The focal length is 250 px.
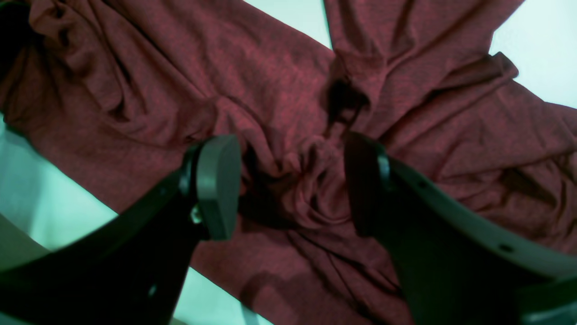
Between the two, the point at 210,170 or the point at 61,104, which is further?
the point at 61,104

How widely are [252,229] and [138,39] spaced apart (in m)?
0.149

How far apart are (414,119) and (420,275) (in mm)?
116

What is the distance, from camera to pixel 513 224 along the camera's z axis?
163 millimetres

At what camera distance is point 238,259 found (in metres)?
0.165

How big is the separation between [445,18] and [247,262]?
0.211 meters

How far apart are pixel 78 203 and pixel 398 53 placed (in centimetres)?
26.0

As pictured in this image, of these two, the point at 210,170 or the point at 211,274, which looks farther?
the point at 211,274

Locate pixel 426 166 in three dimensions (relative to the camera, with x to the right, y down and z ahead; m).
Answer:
(0.090, 0.002, 0.162)

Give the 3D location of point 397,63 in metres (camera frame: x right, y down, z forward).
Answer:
(0.070, -0.064, 0.160)

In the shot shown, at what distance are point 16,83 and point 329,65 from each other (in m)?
0.212

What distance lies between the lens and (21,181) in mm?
193

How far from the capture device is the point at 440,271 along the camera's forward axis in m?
0.063

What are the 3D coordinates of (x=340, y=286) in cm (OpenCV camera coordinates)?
(3.4, 8.3, 16.4)

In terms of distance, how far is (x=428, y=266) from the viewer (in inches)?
2.62

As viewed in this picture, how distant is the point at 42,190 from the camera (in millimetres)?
192

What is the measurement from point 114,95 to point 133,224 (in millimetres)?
138

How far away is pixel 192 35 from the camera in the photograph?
165mm

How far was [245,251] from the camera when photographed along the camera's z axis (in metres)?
0.166

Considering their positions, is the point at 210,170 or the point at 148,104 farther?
the point at 148,104

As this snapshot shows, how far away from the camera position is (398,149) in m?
0.162
